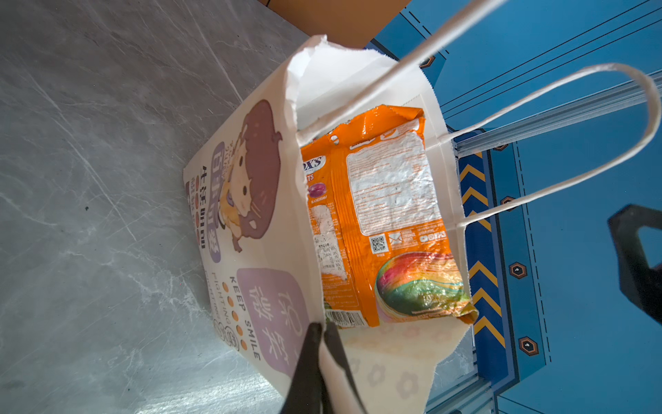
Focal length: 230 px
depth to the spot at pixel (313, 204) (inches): 8.3
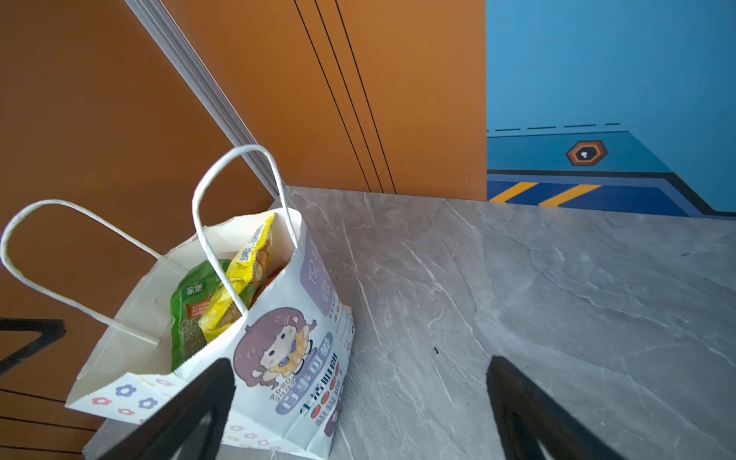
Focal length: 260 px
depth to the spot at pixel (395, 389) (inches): 14.7
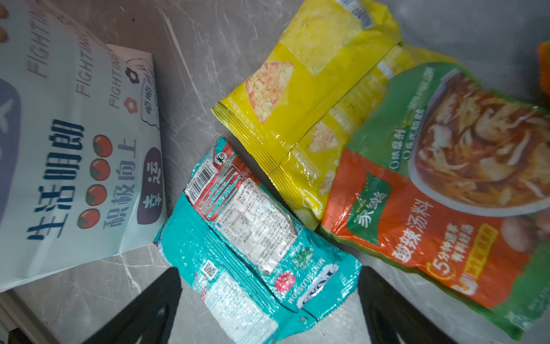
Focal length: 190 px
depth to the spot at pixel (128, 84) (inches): 6.2
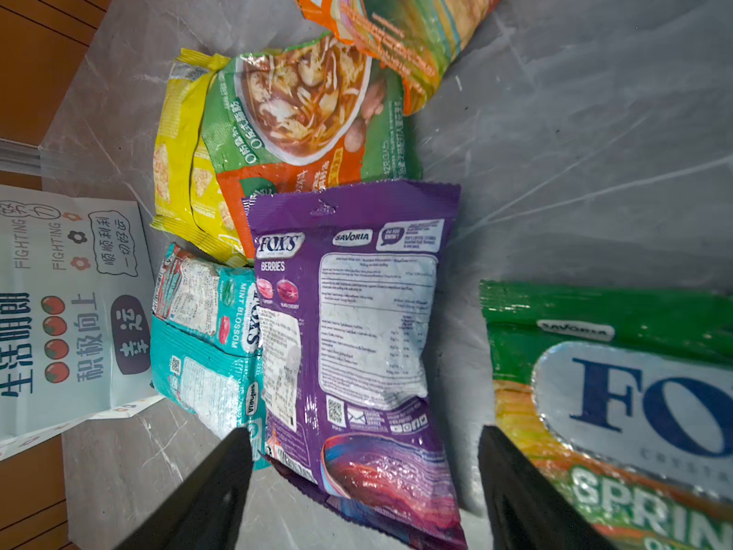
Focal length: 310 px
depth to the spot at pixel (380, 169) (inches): 6.1
